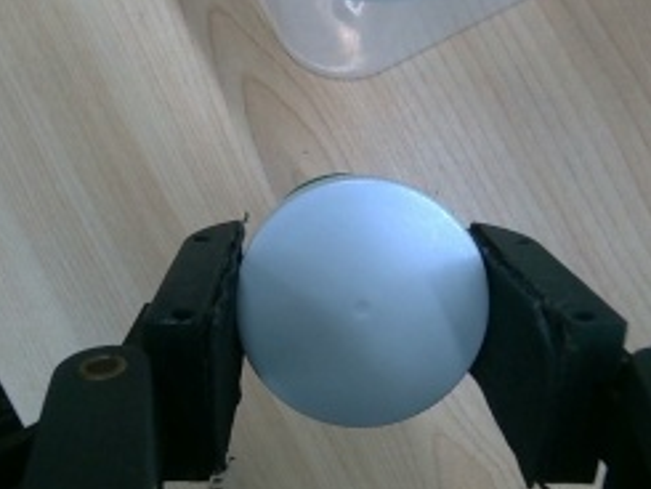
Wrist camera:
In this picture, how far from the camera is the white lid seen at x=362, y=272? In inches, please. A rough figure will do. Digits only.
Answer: 3
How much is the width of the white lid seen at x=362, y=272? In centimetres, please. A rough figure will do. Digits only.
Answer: 4
